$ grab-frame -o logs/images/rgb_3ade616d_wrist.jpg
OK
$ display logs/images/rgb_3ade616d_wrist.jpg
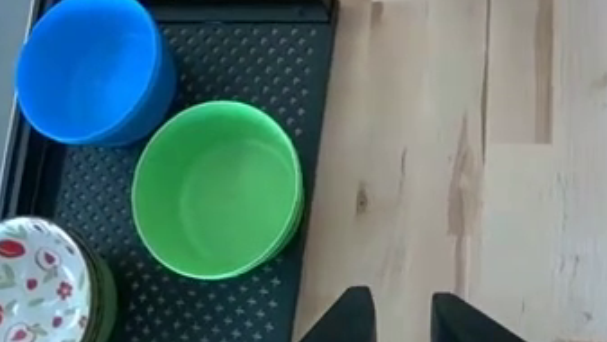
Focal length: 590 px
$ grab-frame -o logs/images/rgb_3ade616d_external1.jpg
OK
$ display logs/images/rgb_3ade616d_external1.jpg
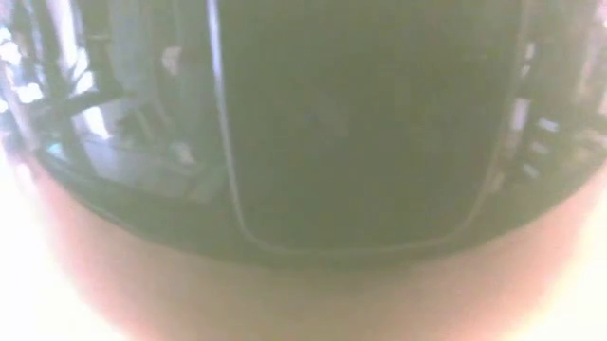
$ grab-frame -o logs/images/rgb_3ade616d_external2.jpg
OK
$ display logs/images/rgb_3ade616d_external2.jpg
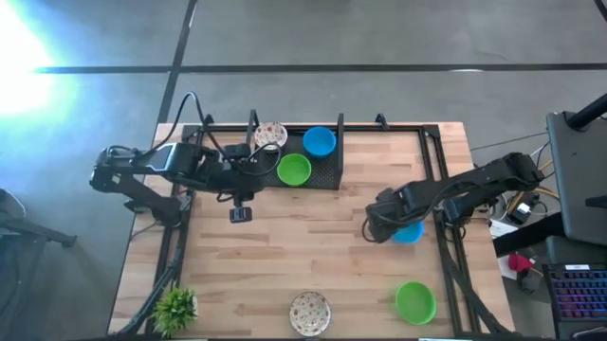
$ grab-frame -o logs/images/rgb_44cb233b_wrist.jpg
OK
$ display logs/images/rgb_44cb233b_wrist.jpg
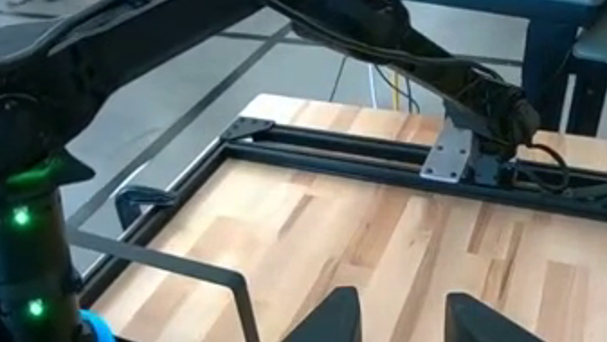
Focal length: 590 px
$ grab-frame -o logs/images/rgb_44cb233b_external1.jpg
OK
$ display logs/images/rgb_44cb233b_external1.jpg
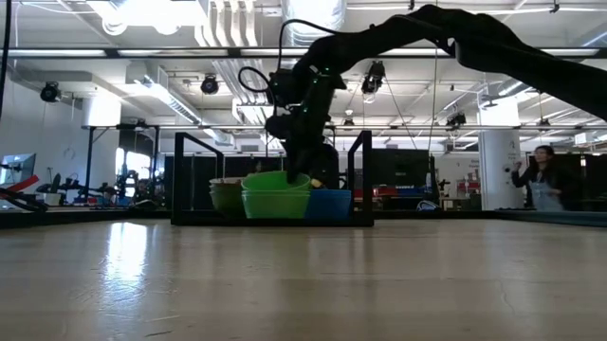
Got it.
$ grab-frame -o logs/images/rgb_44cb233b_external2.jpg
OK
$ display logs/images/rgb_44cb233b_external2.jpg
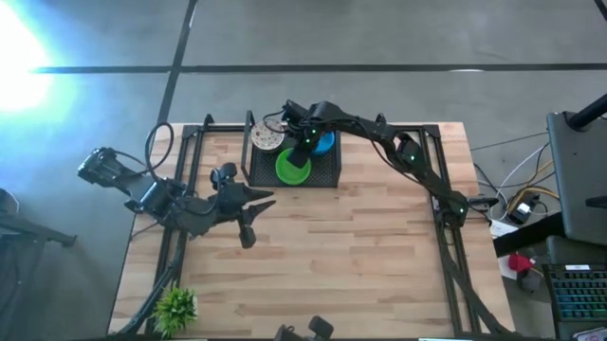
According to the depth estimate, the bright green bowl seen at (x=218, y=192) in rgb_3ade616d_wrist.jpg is 17.2 in from the camera.
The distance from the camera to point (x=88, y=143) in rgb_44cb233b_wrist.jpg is 105.4 in.
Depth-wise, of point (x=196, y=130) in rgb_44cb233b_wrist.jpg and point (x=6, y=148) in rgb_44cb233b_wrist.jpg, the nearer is point (x=6, y=148) in rgb_44cb233b_wrist.jpg.
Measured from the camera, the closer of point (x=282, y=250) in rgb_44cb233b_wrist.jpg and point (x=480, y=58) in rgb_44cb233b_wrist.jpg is point (x=282, y=250) in rgb_44cb233b_wrist.jpg.
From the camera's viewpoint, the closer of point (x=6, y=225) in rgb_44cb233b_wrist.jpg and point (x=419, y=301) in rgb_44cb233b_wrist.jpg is point (x=6, y=225) in rgb_44cb233b_wrist.jpg.
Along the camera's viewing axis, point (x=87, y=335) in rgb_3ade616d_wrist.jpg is 14.9 in out.
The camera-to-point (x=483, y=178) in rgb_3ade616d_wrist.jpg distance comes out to 15.3 in.
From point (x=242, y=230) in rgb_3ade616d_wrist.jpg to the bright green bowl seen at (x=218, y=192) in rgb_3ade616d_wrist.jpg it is 1.4 in.
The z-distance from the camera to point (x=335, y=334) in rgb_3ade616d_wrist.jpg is 3.3 in.
